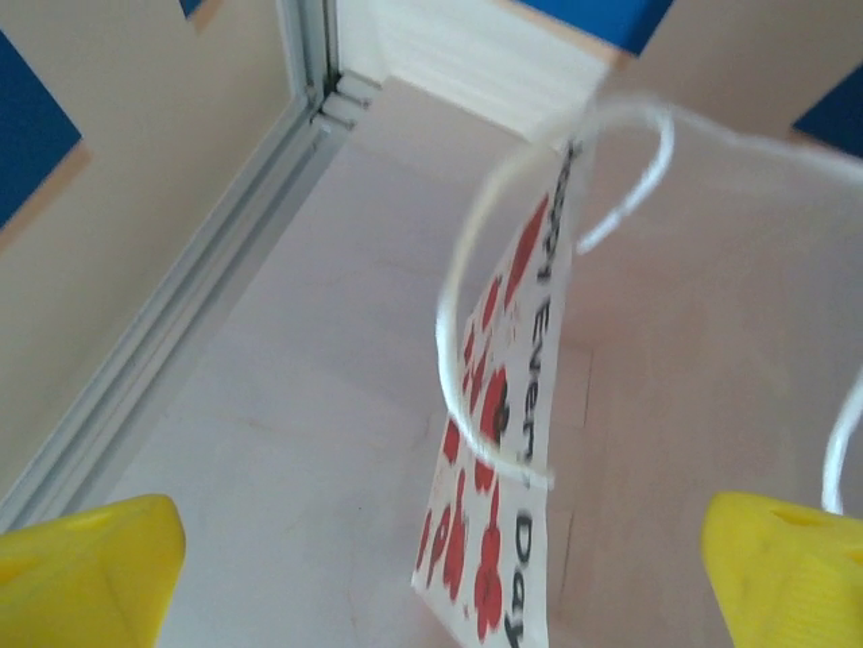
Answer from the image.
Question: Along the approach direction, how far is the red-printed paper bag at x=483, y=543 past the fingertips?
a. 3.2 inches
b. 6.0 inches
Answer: a.

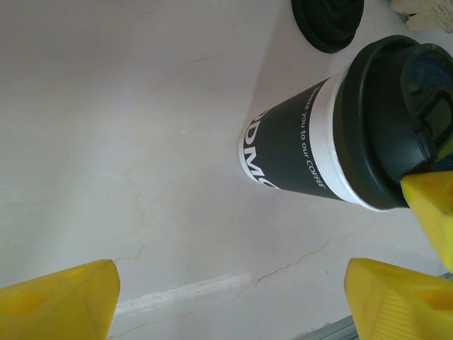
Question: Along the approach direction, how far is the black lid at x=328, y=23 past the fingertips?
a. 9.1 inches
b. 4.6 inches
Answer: a.

